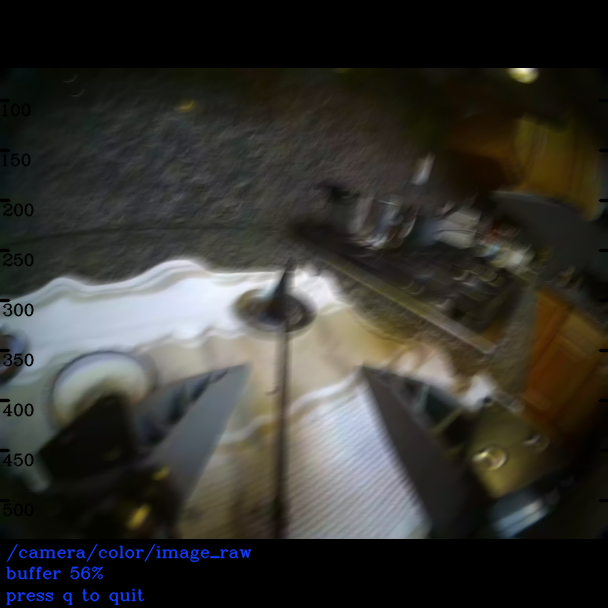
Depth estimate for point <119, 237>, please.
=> 369 mm
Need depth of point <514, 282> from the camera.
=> 663 mm
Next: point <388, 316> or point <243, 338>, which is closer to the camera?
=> point <243, 338>
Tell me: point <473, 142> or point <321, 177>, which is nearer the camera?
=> point <321, 177>
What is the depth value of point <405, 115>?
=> 704 mm
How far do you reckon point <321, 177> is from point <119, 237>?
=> 529 mm
